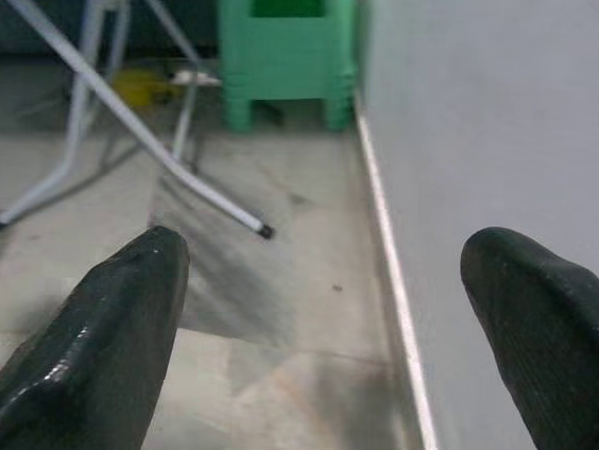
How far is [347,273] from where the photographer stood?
2.965ft

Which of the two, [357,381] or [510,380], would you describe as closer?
[510,380]

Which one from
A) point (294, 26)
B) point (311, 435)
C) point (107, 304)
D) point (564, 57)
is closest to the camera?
point (107, 304)

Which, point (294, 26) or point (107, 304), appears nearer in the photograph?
point (107, 304)

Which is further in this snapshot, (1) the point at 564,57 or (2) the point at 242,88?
(2) the point at 242,88

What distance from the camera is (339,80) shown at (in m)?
1.091

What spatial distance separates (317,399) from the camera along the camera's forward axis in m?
0.754

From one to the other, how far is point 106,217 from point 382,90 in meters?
0.669

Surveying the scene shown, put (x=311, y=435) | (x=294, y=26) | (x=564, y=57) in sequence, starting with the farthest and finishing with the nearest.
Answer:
(x=294, y=26), (x=311, y=435), (x=564, y=57)

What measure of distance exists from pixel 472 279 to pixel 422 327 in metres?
0.625

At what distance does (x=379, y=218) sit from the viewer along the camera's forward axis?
890 millimetres

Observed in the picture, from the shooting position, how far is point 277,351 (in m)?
0.803

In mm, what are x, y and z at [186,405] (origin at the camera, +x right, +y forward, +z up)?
(-193, 738, -308)

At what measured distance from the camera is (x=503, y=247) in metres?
0.088

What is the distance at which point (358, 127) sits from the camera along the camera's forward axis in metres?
1.091

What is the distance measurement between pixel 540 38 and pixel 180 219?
0.799m

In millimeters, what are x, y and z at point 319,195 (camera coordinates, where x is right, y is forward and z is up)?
(46, 1036, 72)

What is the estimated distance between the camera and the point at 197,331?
2.695ft

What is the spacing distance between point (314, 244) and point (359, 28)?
526 millimetres

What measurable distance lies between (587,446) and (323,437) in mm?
725

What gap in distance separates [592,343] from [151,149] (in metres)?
0.871

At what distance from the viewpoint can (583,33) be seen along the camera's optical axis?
11.75 inches

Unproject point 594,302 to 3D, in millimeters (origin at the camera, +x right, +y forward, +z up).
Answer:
(45, 66, -12)
